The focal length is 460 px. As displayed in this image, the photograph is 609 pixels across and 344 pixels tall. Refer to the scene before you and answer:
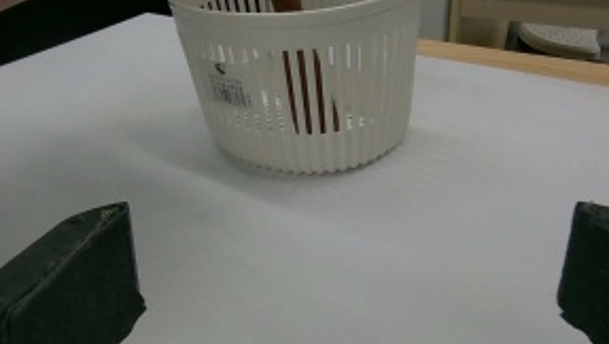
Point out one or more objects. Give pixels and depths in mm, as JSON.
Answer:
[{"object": "brush handle", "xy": [296, 88], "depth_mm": 253}]

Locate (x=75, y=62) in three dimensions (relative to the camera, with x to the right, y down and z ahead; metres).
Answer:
(-0.256, -0.122, 0.520)

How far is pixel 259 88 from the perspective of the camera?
0.254 meters

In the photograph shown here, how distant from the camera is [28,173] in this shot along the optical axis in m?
0.327

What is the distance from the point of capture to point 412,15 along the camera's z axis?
25.8cm

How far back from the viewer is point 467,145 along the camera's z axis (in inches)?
11.83

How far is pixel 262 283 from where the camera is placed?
0.219m

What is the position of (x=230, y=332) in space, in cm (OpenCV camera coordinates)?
(-3.2, 7.0, 19.7)

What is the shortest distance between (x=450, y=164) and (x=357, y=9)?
0.370ft

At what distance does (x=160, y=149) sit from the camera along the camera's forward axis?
1.106 ft

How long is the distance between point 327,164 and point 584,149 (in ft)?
0.524

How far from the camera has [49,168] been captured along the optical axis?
0.330 metres

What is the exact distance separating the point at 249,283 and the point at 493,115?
0.217 m

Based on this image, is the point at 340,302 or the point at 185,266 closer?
the point at 340,302

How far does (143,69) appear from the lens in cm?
48.0

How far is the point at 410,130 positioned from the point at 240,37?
5.59 inches

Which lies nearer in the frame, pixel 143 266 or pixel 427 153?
pixel 143 266

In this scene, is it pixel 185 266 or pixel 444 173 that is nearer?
pixel 185 266
